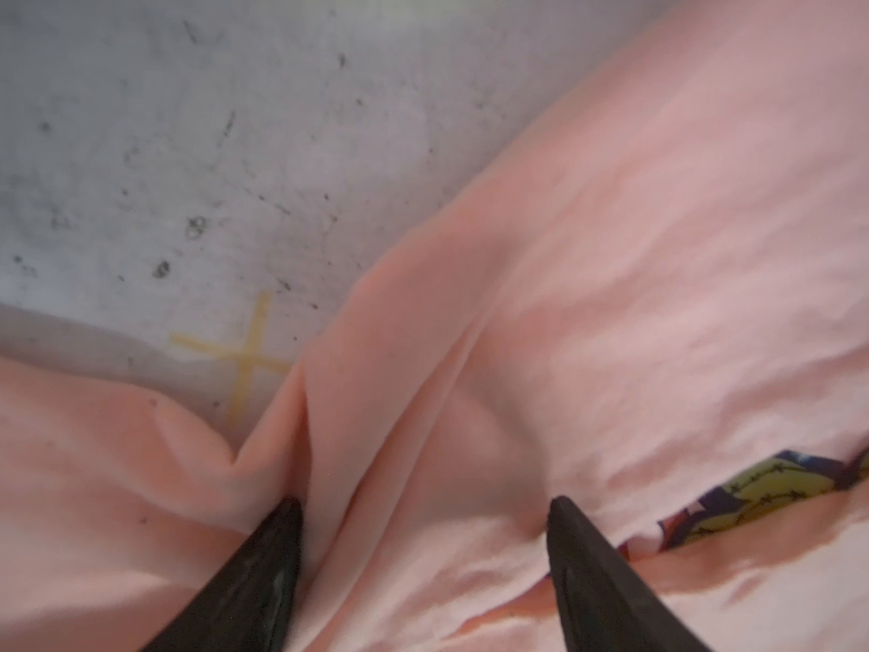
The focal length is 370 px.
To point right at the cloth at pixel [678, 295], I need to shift 5.6 centimetres to the right and 5.5 centimetres up.
